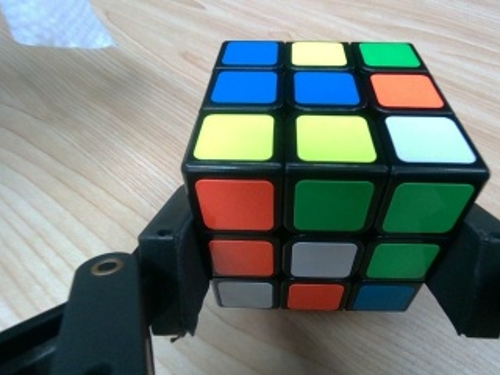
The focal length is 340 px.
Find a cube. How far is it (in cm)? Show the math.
Position in the image: (330, 171)
Opposite edges: (183, 175), (488, 175)
Apparent size = 488 - 183 = 305 px
Physical size ≈ 5.1 cm
Depth = focal length * physical size / apparent size = 340 * 5.1 / 305 = 5.7 cm
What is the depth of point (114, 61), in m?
0.220
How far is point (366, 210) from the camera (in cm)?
6.2
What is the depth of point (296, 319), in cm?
12.1
